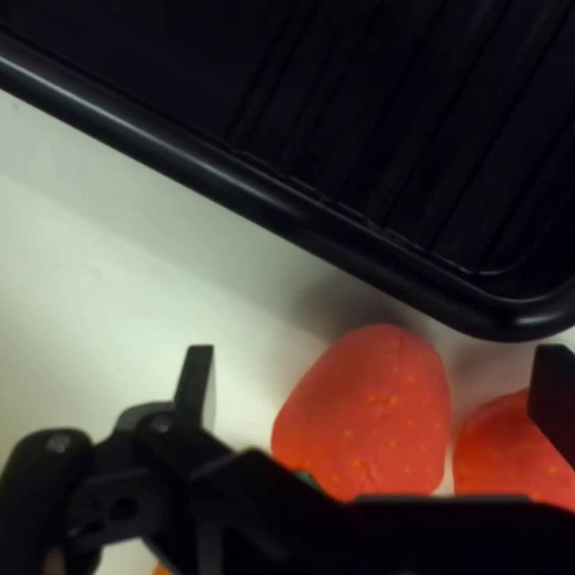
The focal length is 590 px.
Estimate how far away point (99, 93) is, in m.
0.168
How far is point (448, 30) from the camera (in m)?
0.183
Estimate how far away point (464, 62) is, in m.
0.185
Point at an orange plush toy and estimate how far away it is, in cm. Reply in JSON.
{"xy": [362, 422], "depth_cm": 16.1}
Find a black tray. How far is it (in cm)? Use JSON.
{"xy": [486, 146], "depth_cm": 18.9}
